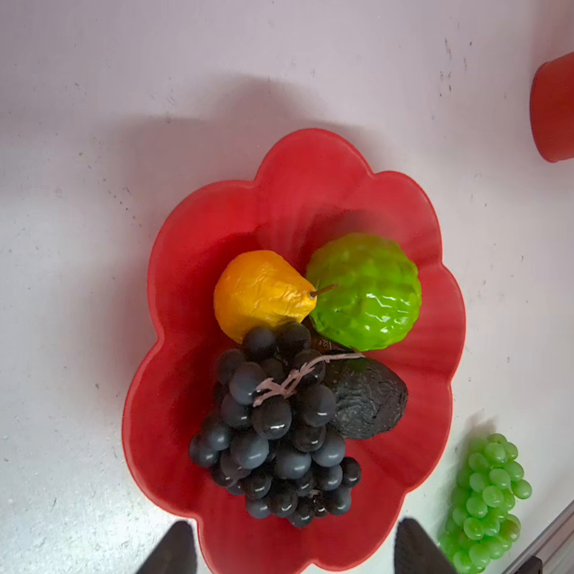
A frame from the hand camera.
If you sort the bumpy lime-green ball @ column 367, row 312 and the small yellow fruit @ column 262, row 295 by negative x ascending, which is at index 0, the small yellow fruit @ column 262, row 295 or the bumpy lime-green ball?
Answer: The bumpy lime-green ball
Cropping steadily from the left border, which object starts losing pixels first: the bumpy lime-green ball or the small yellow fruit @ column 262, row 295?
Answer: The small yellow fruit
